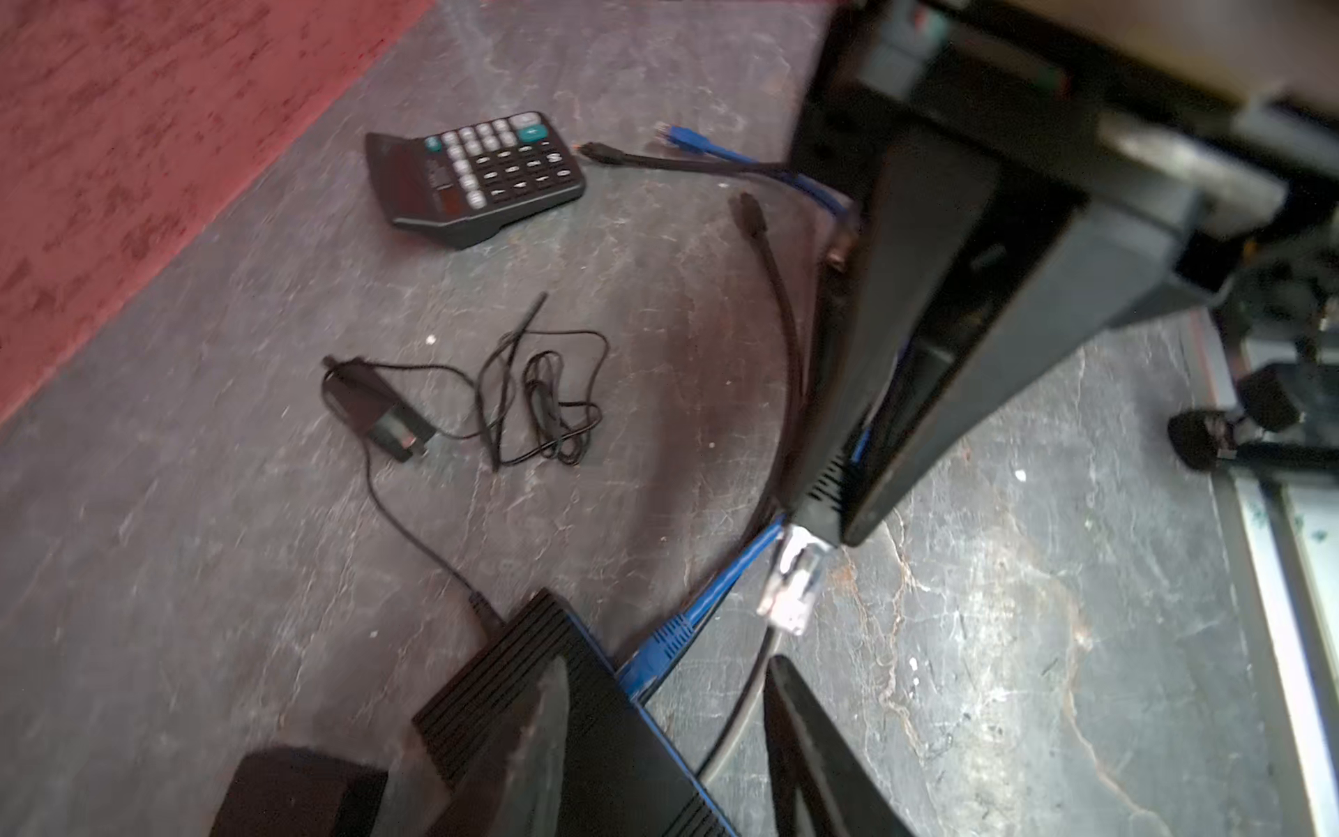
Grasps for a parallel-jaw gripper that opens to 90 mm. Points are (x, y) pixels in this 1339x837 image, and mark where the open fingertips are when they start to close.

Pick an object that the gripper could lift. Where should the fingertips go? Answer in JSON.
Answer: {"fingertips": [[346, 447], [418, 383]]}

